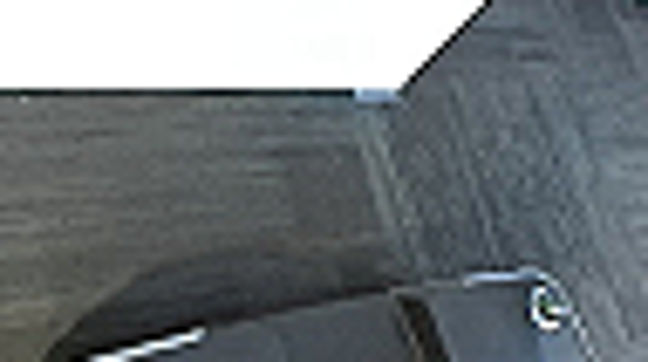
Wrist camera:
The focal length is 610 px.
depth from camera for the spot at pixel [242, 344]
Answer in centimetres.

About 61.2 cm

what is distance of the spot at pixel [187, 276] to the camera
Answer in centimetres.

About 89.8 cm

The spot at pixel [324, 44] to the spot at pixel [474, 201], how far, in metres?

About 0.441 m

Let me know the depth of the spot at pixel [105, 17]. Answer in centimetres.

About 80.8 cm

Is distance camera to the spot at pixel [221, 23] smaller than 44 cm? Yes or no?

No

